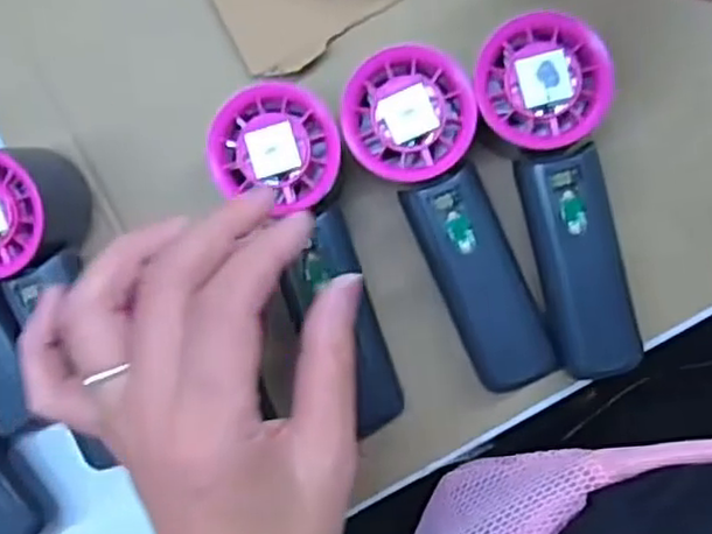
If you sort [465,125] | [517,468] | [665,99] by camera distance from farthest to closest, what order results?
[517,468], [665,99], [465,125]

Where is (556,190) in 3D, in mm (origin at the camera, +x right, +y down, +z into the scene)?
(86, -33, 344)

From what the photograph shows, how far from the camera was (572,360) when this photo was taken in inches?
13.96

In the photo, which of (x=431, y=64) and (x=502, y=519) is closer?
(x=431, y=64)

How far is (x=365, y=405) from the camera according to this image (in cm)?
36.7

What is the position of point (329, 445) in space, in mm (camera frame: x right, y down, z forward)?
(-9, 63, 281)

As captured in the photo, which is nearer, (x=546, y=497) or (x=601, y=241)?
(x=601, y=241)

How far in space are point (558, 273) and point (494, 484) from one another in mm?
129

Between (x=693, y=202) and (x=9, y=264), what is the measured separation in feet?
1.031

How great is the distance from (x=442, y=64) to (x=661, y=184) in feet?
0.405

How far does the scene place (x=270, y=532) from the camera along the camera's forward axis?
0.261 metres

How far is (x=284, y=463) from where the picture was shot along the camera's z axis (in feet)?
0.871

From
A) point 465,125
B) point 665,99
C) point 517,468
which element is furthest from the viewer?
point 517,468

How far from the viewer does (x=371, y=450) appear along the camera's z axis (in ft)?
1.477

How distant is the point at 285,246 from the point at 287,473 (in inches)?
3.03

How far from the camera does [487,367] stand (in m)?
0.361

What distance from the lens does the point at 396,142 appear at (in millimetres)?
341

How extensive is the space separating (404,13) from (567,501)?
0.821 ft

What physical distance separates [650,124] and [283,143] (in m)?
0.174

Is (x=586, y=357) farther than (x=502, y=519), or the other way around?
(x=502, y=519)

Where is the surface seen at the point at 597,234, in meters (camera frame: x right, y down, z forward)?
(0.105, -0.014, 0.348)

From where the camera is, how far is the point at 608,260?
35.1 cm

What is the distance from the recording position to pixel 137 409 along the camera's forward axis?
0.262 meters
